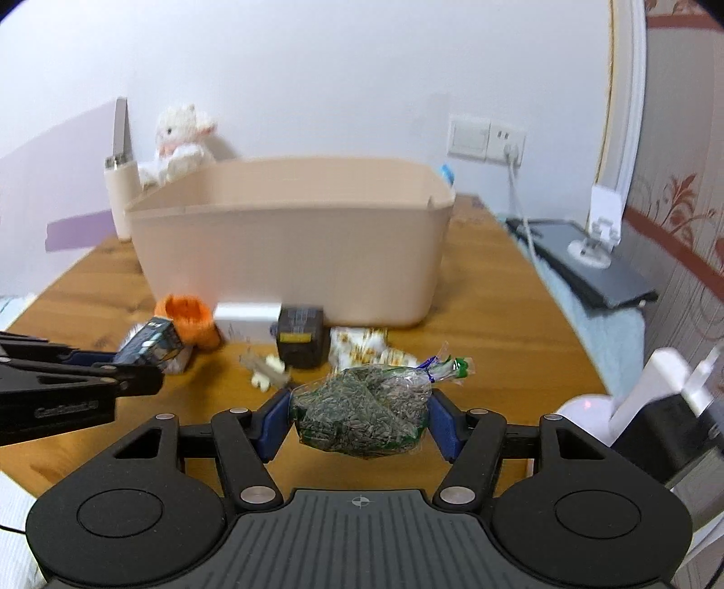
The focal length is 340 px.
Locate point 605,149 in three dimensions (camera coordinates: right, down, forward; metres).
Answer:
(0.599, -0.411, 0.590)

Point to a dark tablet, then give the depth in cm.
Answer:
[611,281], 49.8 cm

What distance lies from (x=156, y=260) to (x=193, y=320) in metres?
0.064

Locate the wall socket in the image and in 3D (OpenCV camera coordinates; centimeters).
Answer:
(512,145), at (33.8, -38.6, 63.4)

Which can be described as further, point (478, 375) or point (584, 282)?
point (584, 282)

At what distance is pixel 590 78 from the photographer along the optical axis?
0.498m

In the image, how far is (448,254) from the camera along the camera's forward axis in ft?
1.453

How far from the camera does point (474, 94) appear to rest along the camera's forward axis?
57.6 centimetres

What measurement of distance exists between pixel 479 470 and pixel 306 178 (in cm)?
41.0

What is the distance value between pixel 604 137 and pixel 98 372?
38.28 inches

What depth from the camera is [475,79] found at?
21.91 inches

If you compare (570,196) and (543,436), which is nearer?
(543,436)

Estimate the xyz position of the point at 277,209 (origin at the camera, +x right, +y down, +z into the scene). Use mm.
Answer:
(-58, -76, 223)

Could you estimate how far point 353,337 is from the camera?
27.3cm

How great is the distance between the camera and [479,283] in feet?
1.263

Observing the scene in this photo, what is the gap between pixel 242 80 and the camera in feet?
1.889

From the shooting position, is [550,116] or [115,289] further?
[550,116]

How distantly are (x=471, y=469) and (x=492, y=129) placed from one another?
75.7 centimetres

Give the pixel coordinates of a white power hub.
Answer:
(588,417)

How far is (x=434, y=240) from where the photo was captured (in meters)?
0.249
